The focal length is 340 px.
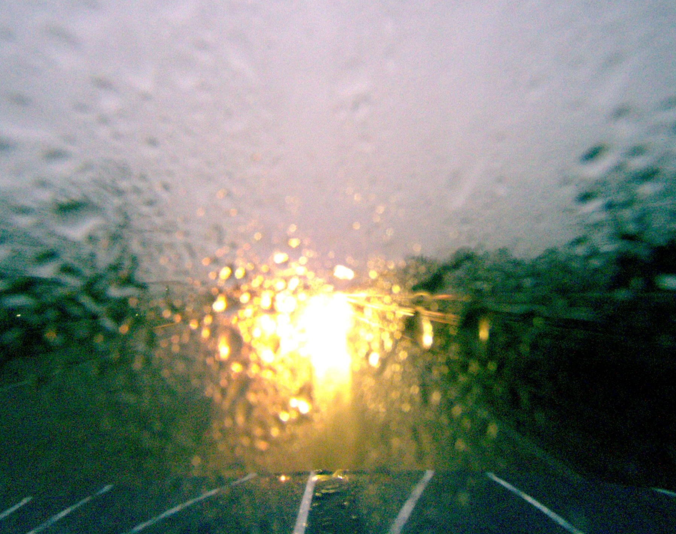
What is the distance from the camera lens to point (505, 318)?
28.0 ft

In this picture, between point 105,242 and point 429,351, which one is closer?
point 429,351

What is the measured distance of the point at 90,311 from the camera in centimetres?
2064

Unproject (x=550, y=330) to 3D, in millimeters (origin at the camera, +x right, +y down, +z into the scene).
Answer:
(3698, 1145, 6216)

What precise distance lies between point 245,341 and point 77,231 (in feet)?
53.6

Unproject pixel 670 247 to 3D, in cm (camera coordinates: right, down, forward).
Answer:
(2206, -118, 2482)

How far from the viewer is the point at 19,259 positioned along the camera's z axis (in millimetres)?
15986

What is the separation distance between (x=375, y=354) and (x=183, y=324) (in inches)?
613

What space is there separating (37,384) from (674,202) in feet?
113

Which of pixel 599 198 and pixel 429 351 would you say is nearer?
pixel 429 351

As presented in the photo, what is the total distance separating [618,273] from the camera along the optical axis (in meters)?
27.8

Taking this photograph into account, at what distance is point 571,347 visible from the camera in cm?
519

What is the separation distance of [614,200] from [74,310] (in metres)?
34.7

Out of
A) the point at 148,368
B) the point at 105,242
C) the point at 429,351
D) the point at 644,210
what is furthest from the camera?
the point at 644,210

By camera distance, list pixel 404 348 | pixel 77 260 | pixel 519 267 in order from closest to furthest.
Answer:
pixel 404 348 < pixel 77 260 < pixel 519 267

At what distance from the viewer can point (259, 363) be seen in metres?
8.22

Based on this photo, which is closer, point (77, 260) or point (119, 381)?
point (119, 381)

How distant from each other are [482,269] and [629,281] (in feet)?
133

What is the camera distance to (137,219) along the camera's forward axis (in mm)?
20058

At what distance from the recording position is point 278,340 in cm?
1207

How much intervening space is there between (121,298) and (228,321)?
8128 millimetres

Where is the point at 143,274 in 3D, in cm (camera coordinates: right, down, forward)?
(-1377, 59, 2323)

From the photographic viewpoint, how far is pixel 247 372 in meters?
7.28
